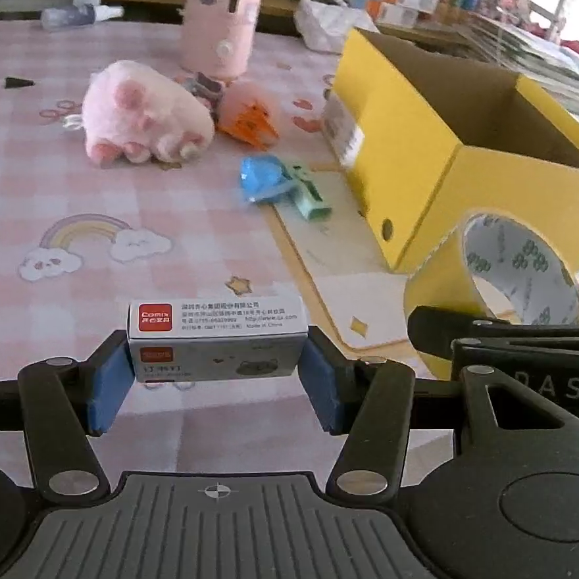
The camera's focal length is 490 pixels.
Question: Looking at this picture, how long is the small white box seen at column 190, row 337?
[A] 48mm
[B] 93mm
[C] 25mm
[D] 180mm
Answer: [A] 48mm

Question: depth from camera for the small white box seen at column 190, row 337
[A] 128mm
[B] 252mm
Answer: [A] 128mm

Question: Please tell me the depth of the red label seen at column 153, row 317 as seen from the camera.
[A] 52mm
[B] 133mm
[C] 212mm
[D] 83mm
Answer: [B] 133mm

